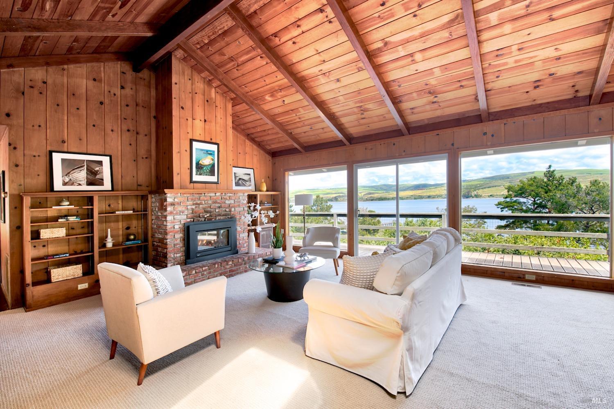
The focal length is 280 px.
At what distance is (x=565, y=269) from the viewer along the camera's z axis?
409cm

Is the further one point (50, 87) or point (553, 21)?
point (50, 87)

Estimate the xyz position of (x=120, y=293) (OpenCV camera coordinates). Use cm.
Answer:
(-132, 63, 197)

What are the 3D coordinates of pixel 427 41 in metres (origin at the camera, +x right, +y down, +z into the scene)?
(1.45, -1.97, 3.35)

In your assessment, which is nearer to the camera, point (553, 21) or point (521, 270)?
point (553, 21)

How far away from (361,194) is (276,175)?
7.74 feet

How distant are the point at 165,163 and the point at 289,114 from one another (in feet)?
7.82

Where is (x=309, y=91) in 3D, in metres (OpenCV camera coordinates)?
(0.04, -1.86, 4.55)

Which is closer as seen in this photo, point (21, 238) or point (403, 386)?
point (403, 386)

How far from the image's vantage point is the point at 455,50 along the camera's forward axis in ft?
11.1

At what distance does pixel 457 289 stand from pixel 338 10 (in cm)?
330

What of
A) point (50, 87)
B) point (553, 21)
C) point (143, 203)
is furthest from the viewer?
point (143, 203)

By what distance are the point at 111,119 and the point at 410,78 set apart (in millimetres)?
4439

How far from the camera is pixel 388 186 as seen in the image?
5.47m

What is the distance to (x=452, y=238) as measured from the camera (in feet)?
10.0

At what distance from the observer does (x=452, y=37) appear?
3238 millimetres

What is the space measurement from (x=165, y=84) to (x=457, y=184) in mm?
5052

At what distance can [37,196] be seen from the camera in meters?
3.37

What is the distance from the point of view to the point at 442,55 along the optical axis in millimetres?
3502

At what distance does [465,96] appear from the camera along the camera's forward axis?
4.12 metres

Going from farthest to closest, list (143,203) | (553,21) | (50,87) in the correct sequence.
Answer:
(143,203) > (50,87) > (553,21)

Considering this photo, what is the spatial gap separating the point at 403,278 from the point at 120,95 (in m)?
4.75

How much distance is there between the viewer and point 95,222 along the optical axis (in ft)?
12.5
